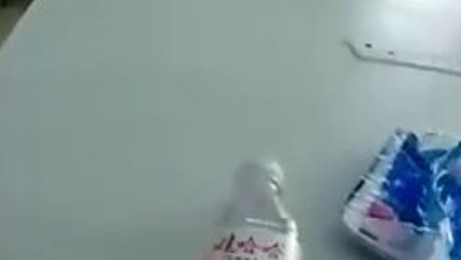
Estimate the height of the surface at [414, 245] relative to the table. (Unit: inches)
1.5 inches.

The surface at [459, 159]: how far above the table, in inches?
1.6 inches.

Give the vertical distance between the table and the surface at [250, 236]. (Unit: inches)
2.1 inches.

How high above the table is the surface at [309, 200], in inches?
0.0 inches.

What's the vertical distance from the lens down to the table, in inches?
8.3 inches.

